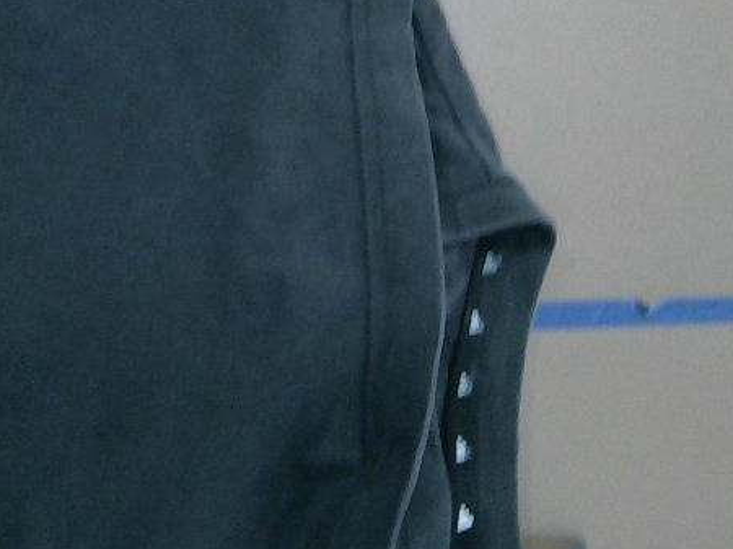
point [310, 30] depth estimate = 9 inches
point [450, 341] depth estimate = 10 inches
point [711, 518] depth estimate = 11 inches
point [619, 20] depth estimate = 12 inches
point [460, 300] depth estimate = 10 inches
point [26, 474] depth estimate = 7 inches
